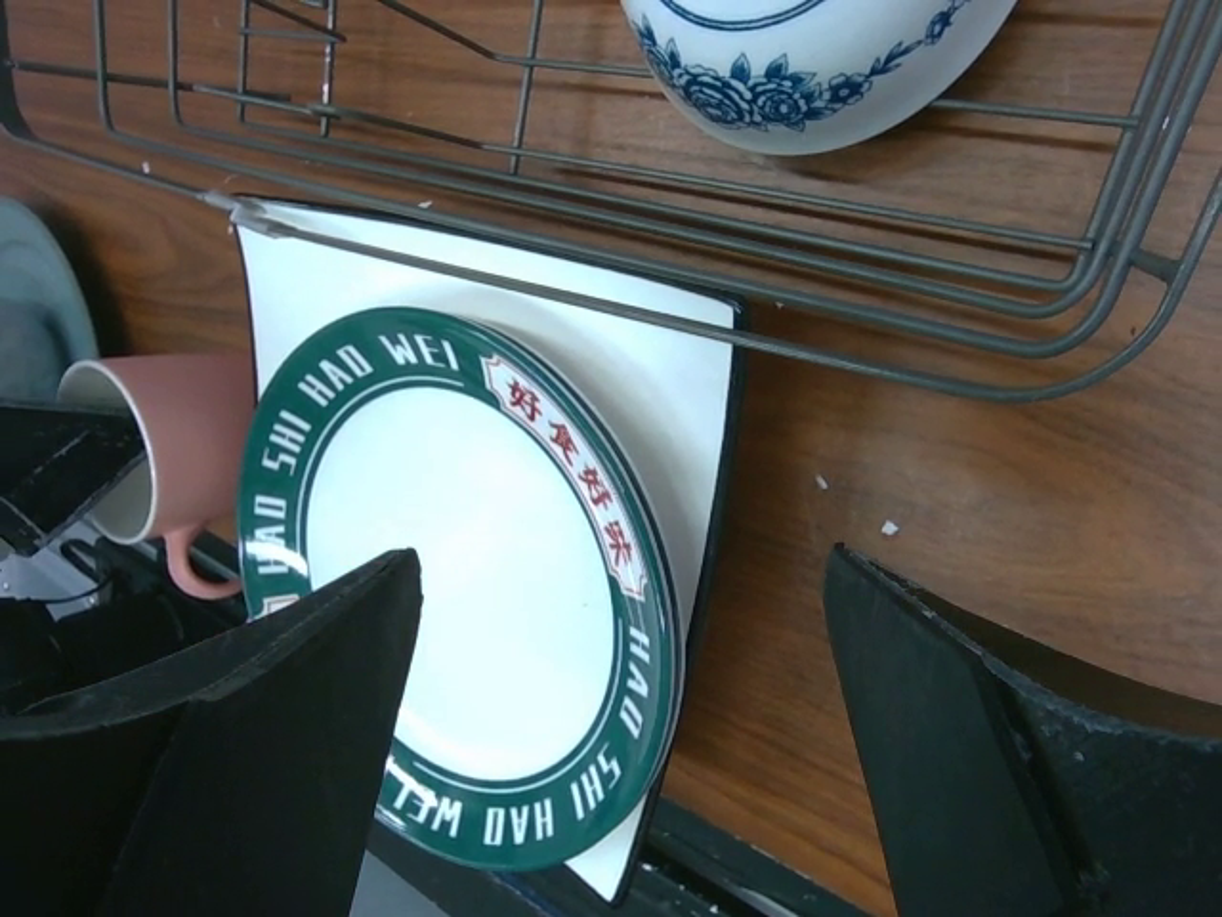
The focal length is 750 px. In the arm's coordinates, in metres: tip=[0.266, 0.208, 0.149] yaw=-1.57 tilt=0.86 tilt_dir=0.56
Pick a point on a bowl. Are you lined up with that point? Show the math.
Bowl: pixel (778, 77)
Going straight down, the gripper lands at: (830, 462)
Offset right in the picture: about 0.002 m
Offset up in the picture: about 0.108 m
Picture right, in the arm's axes = (cos(yaw), sin(yaw)) = (cos(-1.57), sin(-1.57)) = (0.001, -1.000)
Picture up, in the arm's axes = (-sin(yaw), cos(yaw)) = (1.000, 0.001)
Move = offset right * picture right + offset up * picture up = 0.002 * (0.001, -1.000) + 0.108 * (1.000, 0.001) = (0.108, -0.002) m
New position = tip + move = (0.266, 0.208) + (0.108, -0.002) = (0.374, 0.206) m
Length of the move = sqrt(0.108^2 + (-0.002)^2) = 0.108 m
Lined up (within 0.02 m)? 0.108 >= 0.02, so no
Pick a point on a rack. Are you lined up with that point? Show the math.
Rack: pixel (982, 306)
Going straight down, the gripper lands at: (830, 462)
Offset right in the picture: about 0.046 m
Offset up in the picture: about 0.052 m
Picture right, in the arm's axes = (cos(yaw), sin(yaw)) = (cos(-1.57), sin(-1.57)) = (0.001, -1.000)
Picture up, in the arm's axes = (-sin(yaw), cos(yaw)) = (1.000, 0.001)
Move = offset right * picture right + offset up * picture up = 0.046 * (0.001, -1.000) + 0.052 * (1.000, 0.001) = (0.052, -0.046) m
New position = tip + move = (0.266, 0.208) + (0.052, -0.046) = (0.318, 0.162) m
Length of the move = sqrt(0.052^2 + (-0.046)^2) = 0.069 m
Lined up (within 0.02 m)? 0.069 >= 0.02, so no
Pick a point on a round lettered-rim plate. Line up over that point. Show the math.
Round lettered-rim plate: pixel (401, 411)
Going straight down, the gripper lands at: (830, 462)
Offset right in the picture: about -0.132 m
Offset up in the picture: about 0.017 m
Picture right, in the arm's axes = (cos(yaw), sin(yaw)) = (cos(-1.57), sin(-1.57)) = (0.001, -1.000)
Picture up, in the arm's axes = (-sin(yaw), cos(yaw)) = (1.000, 0.001)
Move = offset right * picture right + offset up * picture up = -0.132 * (0.001, -1.000) + 0.017 * (1.000, 0.001) = (0.017, 0.132) m
New position = tip + move = (0.266, 0.208) + (0.017, 0.132) = (0.283, 0.340) m
Length of the move = sqrt(0.017^2 + 0.132^2) = 0.133 m
Already lined up (within 0.02 m)? 0.133 >= 0.02, so no
